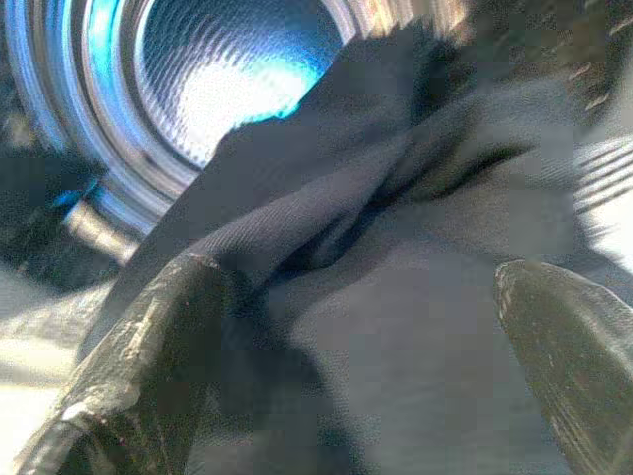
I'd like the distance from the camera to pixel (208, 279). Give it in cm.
It's 6.9cm away.
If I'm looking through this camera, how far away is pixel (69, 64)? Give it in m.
Pixel (69, 64) sits about 0.531m away.
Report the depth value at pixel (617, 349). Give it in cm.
Estimated at 6.5cm.
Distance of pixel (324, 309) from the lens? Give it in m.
Somewhere near 0.120m.
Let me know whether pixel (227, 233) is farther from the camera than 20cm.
No.
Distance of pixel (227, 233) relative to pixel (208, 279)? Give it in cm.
Estimated: 3.6cm.
